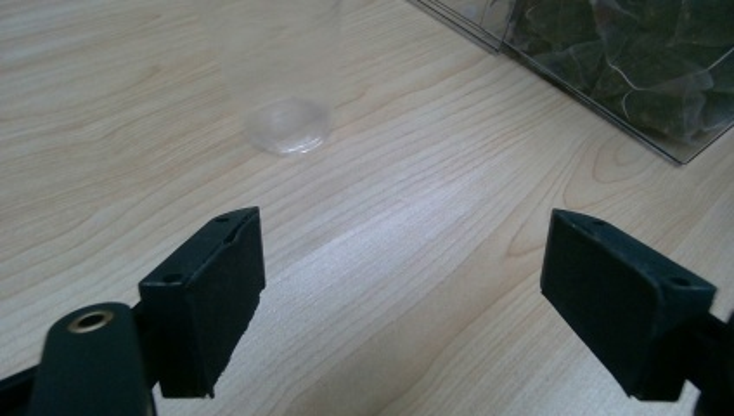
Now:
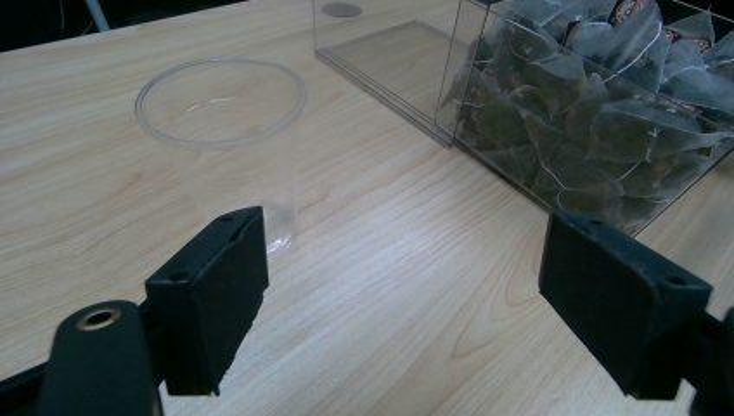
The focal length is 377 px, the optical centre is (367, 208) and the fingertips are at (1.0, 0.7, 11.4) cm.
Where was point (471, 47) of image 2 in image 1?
out of view
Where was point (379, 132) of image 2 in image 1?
[419, 36]
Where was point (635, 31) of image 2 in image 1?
out of view
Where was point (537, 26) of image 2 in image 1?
out of view
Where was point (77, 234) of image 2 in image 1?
[93, 122]
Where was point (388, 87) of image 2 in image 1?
out of view
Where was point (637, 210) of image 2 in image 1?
[723, 108]
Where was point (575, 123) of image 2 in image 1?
[660, 4]
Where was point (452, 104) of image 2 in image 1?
[504, 1]
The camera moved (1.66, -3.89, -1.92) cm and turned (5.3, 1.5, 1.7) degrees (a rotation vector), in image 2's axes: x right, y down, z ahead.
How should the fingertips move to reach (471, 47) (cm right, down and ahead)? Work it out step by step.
Same point in image 1: out of view, so can't triangulate
Depth by eye ≈ 24.0 cm
Right of the camera = (x − centre x) × depth ÷ focal length = (471 − 367) × 24.0 ÷ 377 = 6.6 cm
Down from the camera = (y − centre y) × depth ÷ focal length = (47 − 208) × 24.0 ÷ 377 = -10.2 cm
Offset = (right, down, depth) − fingertips = (6.6, -10.2, 24.0) − (1.0, 0.7, 11.4) = (5.6, -10.9, 12.6) cm
Between the fingers? no
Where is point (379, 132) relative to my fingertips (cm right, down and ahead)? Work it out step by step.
Same point in image 1: (419, 36)
Lens distortion: small
With the camera's turn undone = (419, 36) rotated by (-5.3, -1.5, -1.7) degrees = (403, 76)
Parallax in y = 76 − 132 = -56 px
Pixels from centre = 76 − 208 = -132 px
Depth = (focal length × move down − pixels from centre × move ahead) ÷ parallax = (377 × (-3.89) − (-132) × (-1.92)) ÷ (-56) = (-1466.53 − 253.44) ÷ (-56) = -1719.97 ÷ (-56) = 30.7 cm
Right of the camera = (x − centre x) × depth ÷ focal length = (379 − 367) × 30.7 ÷ 377 = 1.0 cm
Down from the camera = (y − centre y) × depth ÷ focal length = (132 − 208) × 30.7 ÷ 377 = -6.2 cm
Offset = (right, down, depth) − fingertips = (1.0, -6.2, 30.7) − (1.0, 0.7, 11.4) = (0.0, -6.9, 19.3) cm
Between the fingers? no
